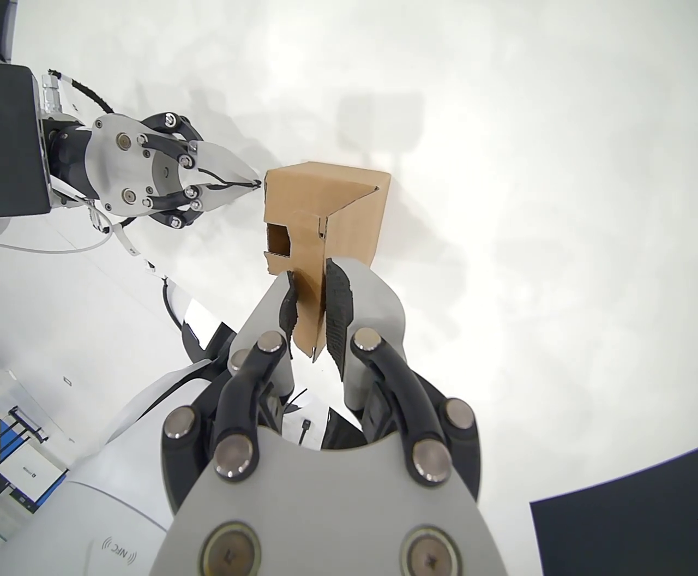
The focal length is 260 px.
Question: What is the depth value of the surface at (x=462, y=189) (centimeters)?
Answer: 22.3 cm

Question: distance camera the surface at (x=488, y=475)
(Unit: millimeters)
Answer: 377 mm

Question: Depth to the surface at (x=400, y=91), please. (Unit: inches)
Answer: 8.0 in

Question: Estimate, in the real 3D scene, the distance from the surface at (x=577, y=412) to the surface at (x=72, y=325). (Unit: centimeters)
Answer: 271.7 cm

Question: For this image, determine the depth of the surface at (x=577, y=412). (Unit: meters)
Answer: 0.285 m

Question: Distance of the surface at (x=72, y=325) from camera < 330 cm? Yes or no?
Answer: Yes

